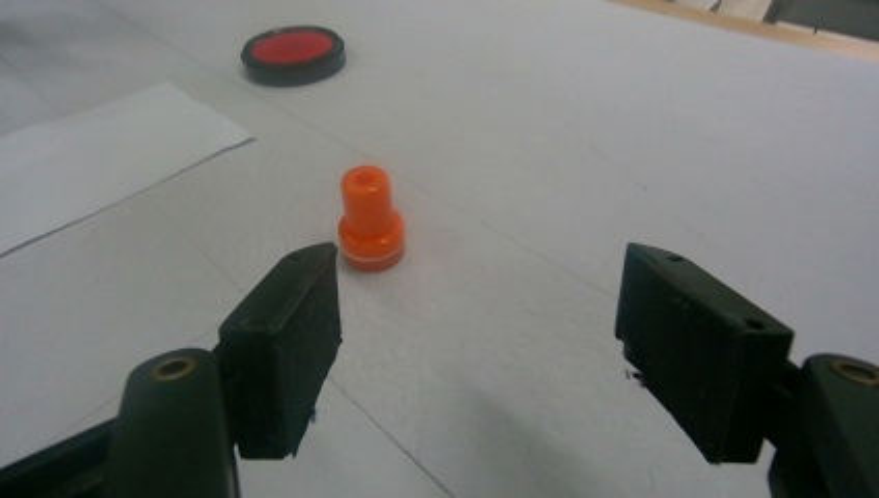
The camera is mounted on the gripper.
Please check if the stamp's width goes beyond 1.5 in. (Y/N) -> N
Please tell me the depth of the stamp as seen from the camera. Give it in inches. Roughly is fine. Number only. -> 7
